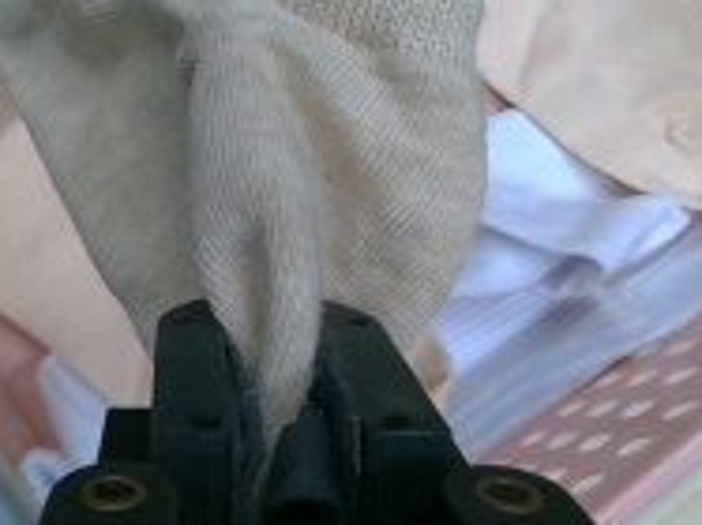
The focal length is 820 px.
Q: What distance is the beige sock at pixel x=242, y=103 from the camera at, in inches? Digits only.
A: 4.2
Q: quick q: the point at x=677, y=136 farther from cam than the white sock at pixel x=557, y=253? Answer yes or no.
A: yes
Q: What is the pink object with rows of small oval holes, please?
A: It looks like the side of a plastic laundry basket.
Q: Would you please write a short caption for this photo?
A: A gripper pinches a piece of knitted fabric above a pile of laundry.
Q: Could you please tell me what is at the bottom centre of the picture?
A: A black robotic gripper
